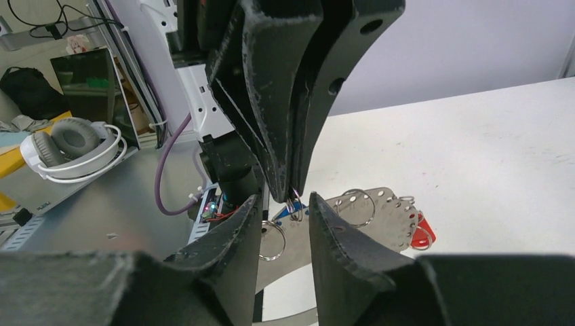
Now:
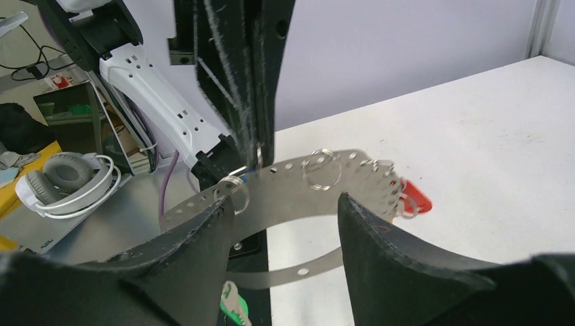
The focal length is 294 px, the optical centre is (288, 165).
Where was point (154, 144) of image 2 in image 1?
[164, 120]
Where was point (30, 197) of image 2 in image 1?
[33, 157]
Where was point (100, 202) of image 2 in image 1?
[103, 171]
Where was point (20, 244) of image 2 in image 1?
[18, 204]
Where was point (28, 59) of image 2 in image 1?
[48, 17]
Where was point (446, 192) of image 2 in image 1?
[463, 204]
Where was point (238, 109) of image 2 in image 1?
moved
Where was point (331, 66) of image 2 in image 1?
hidden
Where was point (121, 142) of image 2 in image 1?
[132, 118]
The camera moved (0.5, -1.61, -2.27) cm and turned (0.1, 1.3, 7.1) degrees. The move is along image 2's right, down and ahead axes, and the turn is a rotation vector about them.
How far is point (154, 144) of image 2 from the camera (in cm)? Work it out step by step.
In image 1: (164, 120)
Lens distortion: small
With the camera's turn undone = (164, 120) rotated by (-0.1, -1.3, -7.1) degrees = (151, 136)
Disparity in y = 136 − 144 = -8 px, too small to triangulate
Depth by eye ≈ 76.6 cm
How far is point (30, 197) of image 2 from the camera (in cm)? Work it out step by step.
In image 1: (33, 157)
Lens distortion: small
With the camera's turn undone = (33, 157) rotated by (-0.1, -1.3, -7.1) degrees = (22, 190)
Disparity in x = 22 − 30 = -8 px, too small to triangulate
Depth by eye ≈ 63.8 cm
